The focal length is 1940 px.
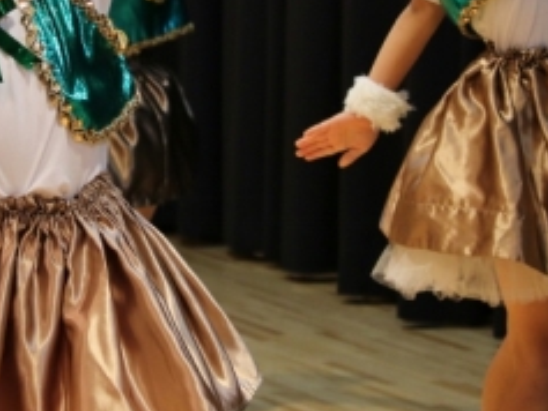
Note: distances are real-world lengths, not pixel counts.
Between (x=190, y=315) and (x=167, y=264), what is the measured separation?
72 mm

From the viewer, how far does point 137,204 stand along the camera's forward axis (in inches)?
169

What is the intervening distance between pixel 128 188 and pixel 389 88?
119 cm

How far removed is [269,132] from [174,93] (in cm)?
162

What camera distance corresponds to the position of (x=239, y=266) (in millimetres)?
6140

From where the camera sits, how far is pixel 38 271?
2.43m

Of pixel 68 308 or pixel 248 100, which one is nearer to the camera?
pixel 68 308

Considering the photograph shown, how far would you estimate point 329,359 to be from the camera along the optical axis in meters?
4.91

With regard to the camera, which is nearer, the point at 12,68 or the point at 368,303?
the point at 12,68

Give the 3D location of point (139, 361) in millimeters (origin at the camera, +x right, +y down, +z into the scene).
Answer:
(-166, 193, 2406)

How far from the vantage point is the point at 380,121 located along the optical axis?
3145 millimetres

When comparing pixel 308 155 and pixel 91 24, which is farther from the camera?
pixel 308 155

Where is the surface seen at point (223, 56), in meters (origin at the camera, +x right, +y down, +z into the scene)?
(-0.17, -0.49, 6.37)

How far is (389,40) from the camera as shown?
10.6ft

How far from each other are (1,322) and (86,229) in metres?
0.17

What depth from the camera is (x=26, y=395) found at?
237cm

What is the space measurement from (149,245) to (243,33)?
366 centimetres

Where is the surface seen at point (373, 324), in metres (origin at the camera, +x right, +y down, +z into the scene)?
(0.27, 0.32, 5.33)

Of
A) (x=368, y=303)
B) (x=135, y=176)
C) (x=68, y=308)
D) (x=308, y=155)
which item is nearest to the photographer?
(x=68, y=308)

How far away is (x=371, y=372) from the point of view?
4.76 m

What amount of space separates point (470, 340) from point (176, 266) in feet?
8.84

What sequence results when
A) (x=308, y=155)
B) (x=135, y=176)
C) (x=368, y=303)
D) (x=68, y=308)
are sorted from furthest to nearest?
(x=368, y=303)
(x=135, y=176)
(x=308, y=155)
(x=68, y=308)

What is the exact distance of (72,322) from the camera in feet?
7.86
